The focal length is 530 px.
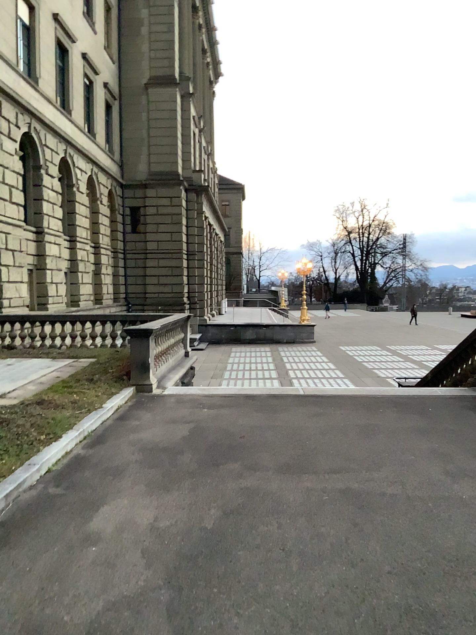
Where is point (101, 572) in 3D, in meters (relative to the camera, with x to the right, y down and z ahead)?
(-0.78, 1.51, 3.03)

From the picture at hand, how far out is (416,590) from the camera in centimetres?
289

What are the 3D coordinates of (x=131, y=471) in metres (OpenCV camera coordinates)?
(-0.95, 1.44, 4.73)

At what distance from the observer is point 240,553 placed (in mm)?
3281

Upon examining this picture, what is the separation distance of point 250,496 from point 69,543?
1432 mm

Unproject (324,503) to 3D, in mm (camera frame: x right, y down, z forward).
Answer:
(677, 1488, 4062)

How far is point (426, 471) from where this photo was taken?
15.6 feet

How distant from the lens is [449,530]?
363 cm

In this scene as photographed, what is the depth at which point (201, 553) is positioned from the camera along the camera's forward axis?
3.28 metres

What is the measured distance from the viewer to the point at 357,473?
470cm

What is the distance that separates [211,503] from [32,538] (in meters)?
1.28

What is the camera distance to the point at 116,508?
13.0 ft

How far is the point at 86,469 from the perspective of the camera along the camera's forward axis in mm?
4793

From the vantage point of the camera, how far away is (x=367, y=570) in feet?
10.1
